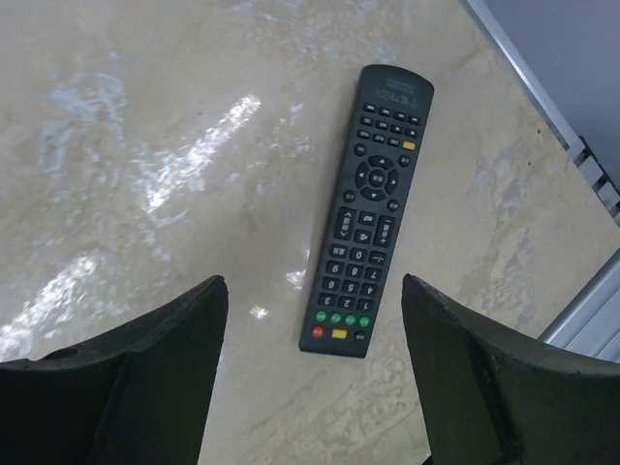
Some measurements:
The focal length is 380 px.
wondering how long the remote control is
7.2 inches.
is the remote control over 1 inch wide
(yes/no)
Yes.
